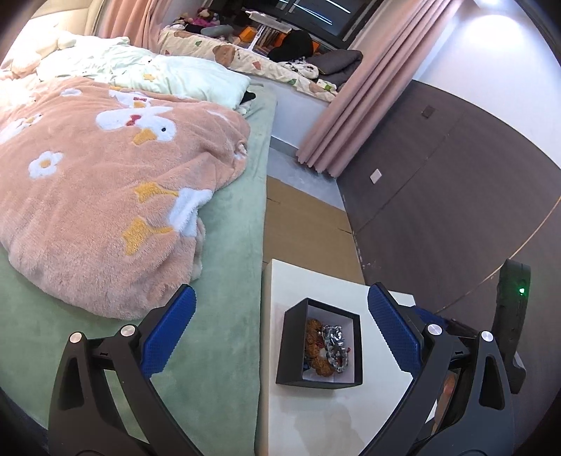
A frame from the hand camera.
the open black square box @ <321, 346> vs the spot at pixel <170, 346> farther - the open black square box @ <321, 346>
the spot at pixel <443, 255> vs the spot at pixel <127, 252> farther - the spot at pixel <443, 255>
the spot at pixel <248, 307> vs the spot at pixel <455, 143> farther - the spot at pixel <455, 143>
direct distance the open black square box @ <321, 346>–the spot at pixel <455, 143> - 48.0 inches
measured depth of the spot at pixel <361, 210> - 57.5 inches
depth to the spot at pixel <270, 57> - 54.5 inches
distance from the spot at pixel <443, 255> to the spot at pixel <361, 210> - 29.6 inches
